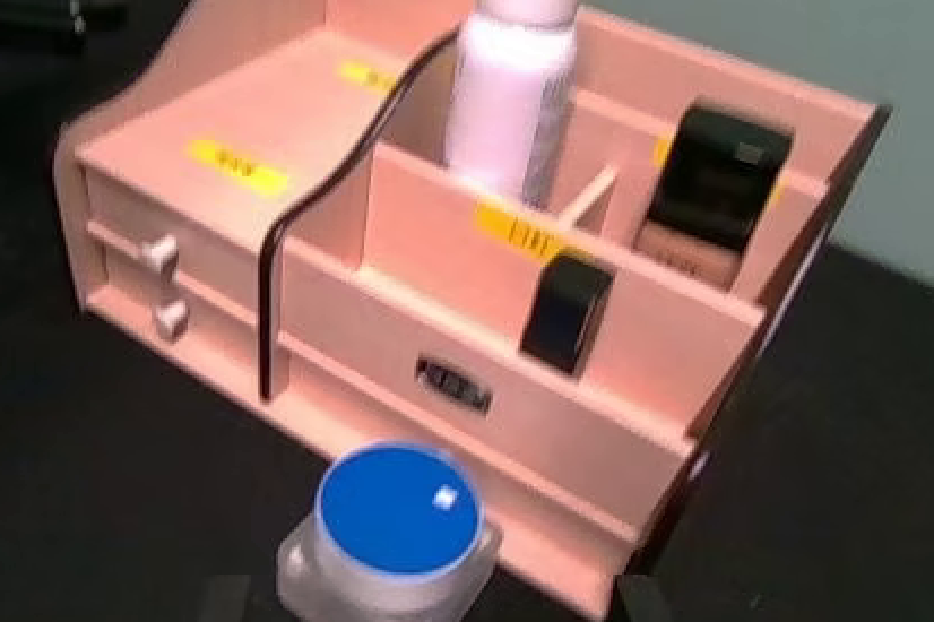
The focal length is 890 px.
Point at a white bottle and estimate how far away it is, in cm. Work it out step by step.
Position in the image: (514, 59)
Edge pixels: (457, 46), (573, 66)
Size in the image = sqrt((573 - 457)**2 + (66 - 46)**2) = 118 px
Actual size ~ 4.1 cm
Distance = focal length * actual size / size in the image = 890 * 4.1 / 118 = 30.9 cm
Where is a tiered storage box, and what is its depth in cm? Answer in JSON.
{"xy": [182, 118], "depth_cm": 39.4}
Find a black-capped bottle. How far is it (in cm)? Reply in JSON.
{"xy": [711, 186], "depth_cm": 30.7}
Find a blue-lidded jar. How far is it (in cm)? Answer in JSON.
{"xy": [385, 559], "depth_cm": 27.1}
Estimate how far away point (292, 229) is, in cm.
32.8
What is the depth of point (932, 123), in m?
0.47
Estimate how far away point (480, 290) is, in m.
0.36
